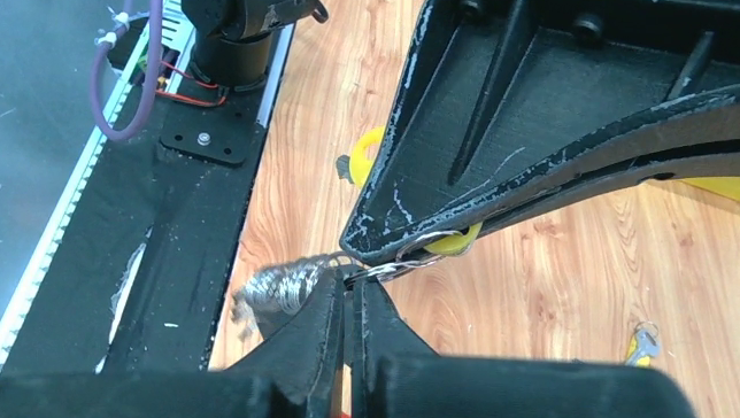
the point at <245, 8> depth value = 33.2 centimetres.
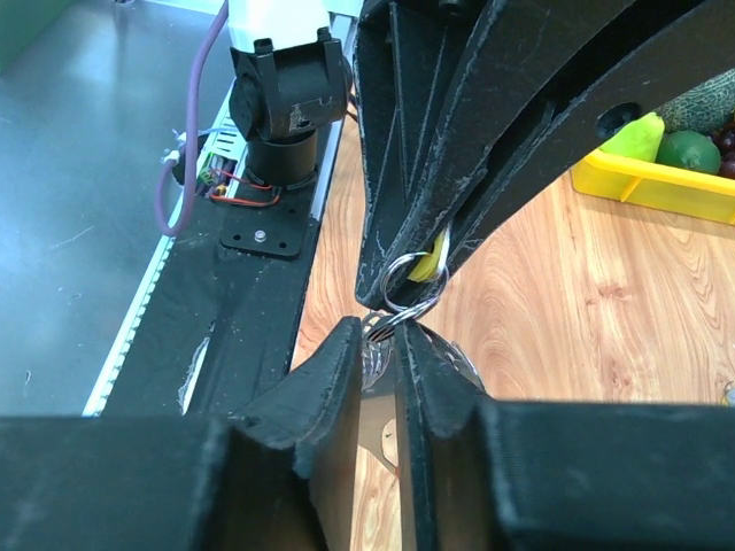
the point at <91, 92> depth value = 51.5 centimetres.
